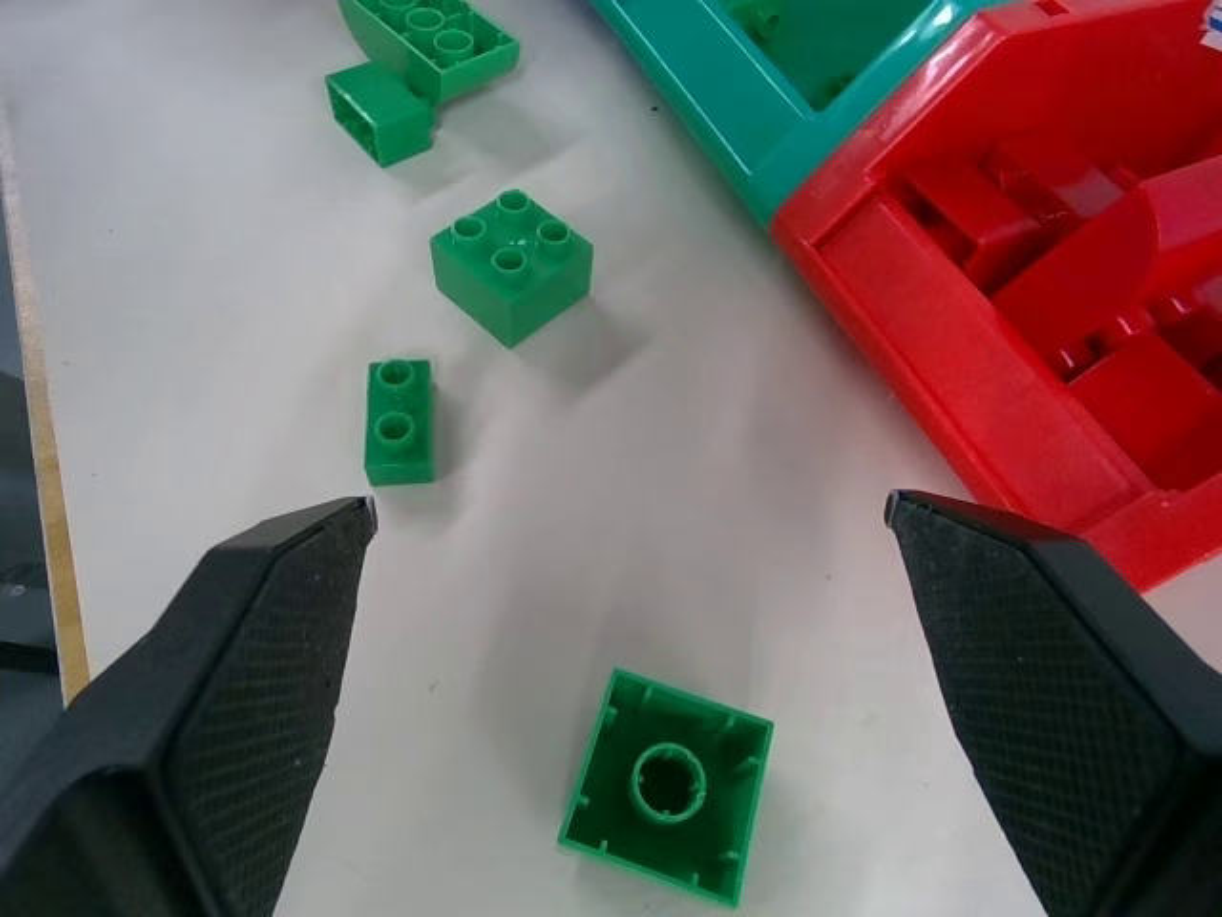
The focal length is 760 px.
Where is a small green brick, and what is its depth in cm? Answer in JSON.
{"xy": [396, 421], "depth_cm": 17.9}
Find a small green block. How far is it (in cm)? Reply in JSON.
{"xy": [673, 774], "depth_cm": 14.6}
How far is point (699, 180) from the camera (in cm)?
25.6
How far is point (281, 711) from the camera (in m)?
0.074
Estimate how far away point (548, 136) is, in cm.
26.6
